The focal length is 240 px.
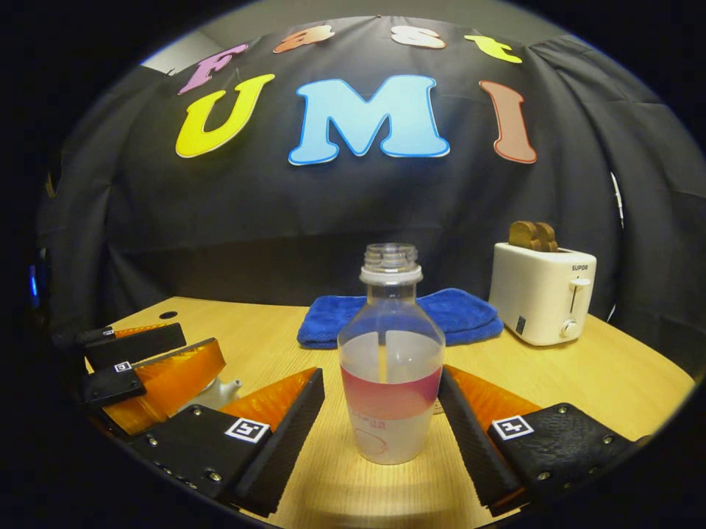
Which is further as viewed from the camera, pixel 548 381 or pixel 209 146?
pixel 209 146

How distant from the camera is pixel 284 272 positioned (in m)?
0.521

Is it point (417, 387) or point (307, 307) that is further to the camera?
point (307, 307)

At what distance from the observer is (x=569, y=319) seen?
0.221 m

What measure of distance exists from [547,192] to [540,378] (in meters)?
0.509

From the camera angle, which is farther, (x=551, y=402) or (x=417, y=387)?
(x=551, y=402)

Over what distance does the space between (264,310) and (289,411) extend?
18.77 inches

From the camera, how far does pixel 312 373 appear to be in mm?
135

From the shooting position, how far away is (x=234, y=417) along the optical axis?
2.69 inches

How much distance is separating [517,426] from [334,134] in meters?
0.570

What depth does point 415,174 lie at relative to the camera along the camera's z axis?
446 millimetres

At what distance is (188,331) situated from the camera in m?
0.384

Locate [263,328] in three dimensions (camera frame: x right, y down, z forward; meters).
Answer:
(-0.181, 0.141, 0.426)

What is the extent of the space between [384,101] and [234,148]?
385 millimetres

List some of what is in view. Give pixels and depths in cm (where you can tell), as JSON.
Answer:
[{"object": "bottle", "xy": [390, 382], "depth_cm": 9.2}, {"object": "table", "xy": [568, 374]}]

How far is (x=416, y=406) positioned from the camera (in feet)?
0.319

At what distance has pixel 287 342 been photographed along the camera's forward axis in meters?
0.371

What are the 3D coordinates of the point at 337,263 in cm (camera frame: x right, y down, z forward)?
(-3.4, -0.3, 50.2)
